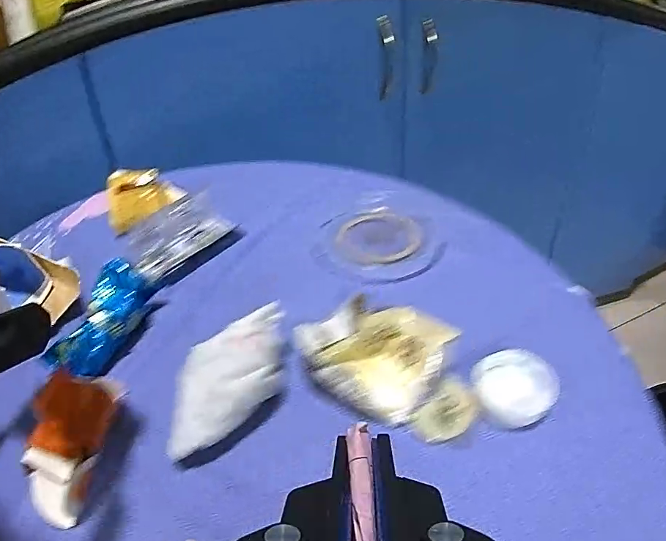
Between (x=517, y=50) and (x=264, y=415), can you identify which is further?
(x=517, y=50)

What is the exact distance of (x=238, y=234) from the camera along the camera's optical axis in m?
0.33

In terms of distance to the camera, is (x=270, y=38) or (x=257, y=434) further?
(x=270, y=38)

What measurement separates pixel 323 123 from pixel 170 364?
15.72 inches

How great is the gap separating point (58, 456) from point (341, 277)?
0.638 feet

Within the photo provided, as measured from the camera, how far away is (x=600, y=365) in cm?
21.6

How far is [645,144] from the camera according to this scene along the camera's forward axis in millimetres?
762

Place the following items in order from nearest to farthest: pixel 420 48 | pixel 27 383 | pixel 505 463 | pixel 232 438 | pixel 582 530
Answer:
1. pixel 582 530
2. pixel 505 463
3. pixel 232 438
4. pixel 27 383
5. pixel 420 48

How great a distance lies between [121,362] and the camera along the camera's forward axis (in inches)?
9.44

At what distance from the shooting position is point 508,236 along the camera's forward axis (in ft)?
1.02

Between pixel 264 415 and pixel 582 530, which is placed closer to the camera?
pixel 582 530

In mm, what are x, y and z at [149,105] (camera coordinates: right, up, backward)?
(-207, 192, -459)

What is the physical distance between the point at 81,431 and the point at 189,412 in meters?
0.05

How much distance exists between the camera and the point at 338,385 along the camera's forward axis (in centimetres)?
20.8

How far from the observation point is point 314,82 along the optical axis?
0.51 meters

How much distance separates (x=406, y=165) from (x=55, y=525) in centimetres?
59.3

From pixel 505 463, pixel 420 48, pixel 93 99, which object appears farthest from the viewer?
pixel 420 48

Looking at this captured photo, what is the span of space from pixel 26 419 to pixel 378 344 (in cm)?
20.9

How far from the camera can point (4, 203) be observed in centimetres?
43.9

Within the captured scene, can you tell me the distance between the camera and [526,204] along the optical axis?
0.76 m

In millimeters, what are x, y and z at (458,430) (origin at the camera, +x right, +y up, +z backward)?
(58, -73, -193)

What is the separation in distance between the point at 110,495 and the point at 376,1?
0.54 meters

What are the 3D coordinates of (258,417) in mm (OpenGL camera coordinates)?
(-37, -70, -208)
